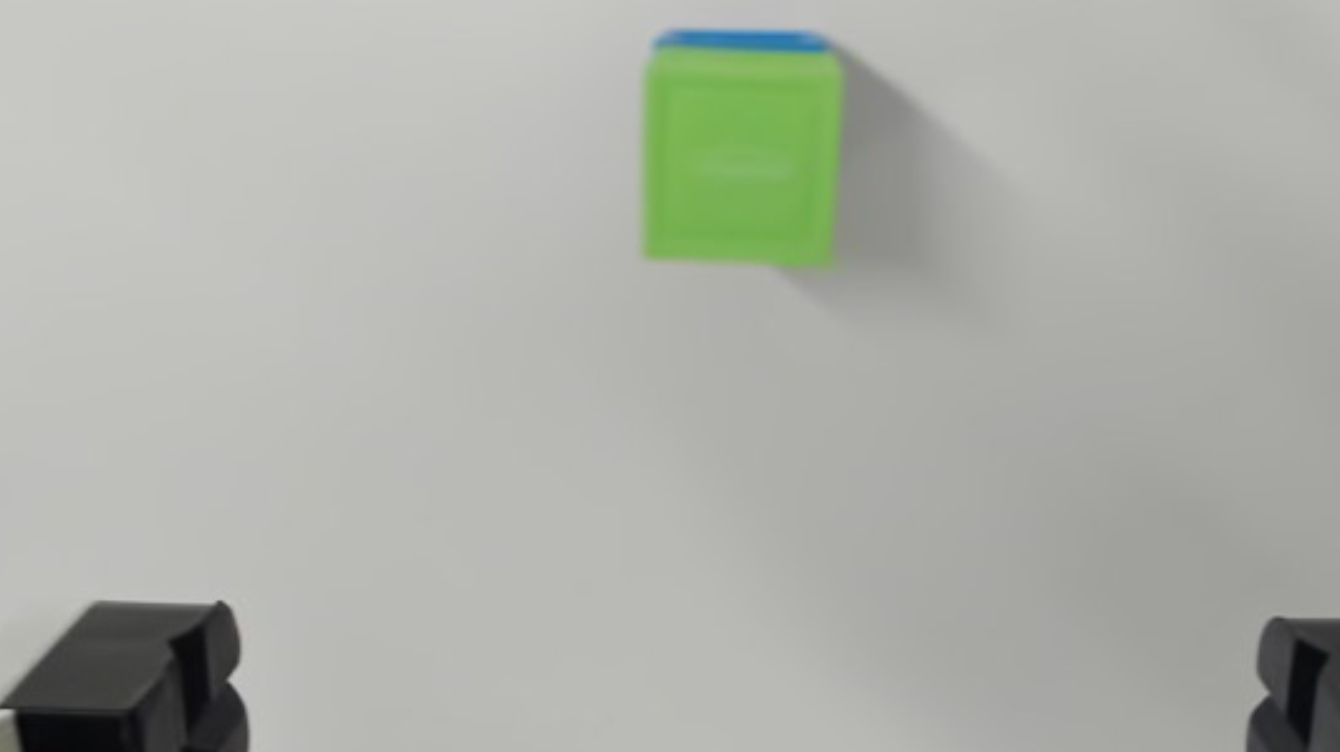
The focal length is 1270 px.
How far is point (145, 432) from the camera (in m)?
0.480
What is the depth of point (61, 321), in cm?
46.9
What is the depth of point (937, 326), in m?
0.474
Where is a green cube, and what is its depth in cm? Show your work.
Position in the image: (745, 104)
Opposite edges: (644, 145), (838, 149)
Span in the image = √((838 - 644)² + (149 - 145)²) = 194 px
True span ≈ 5.3 cm
Distance = focal length × true span / span in the image = 1270 × 5.3 / 194 = 34.7 cm
